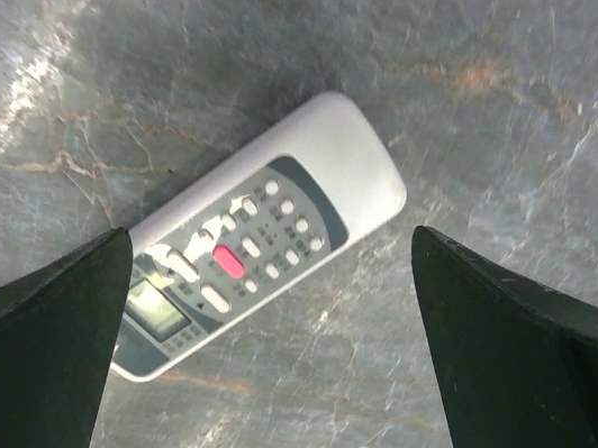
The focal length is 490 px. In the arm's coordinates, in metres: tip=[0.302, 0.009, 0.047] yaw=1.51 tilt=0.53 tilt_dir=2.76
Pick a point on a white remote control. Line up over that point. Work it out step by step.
White remote control: at (306, 190)
Spot straight below the gripper: (259, 211)
Offset right in the image ≈ 0.017 m
Offset up in the image ≈ 0.006 m
Image right, in the arm's axes = (cos(yaw), sin(yaw)) = (cos(1.51), sin(1.51)) = (0.061, 0.998)
Image up, in the arm's axes = (-sin(yaw), cos(yaw)) = (-0.998, 0.061)
Move = offset right · image right + offset up · image up = 0.017 · (0.061, 0.998) + 0.006 · (-0.998, 0.061) = (-0.005, 0.017) m
Goal = tip + move = (0.302, 0.009) + (-0.005, 0.017) = (0.297, 0.026) m
Distance to move = √((-0.005)² + 0.017²) = 0.018 m
Lined up already (within 0.02 m)? 0.018 < 0.02, so yes
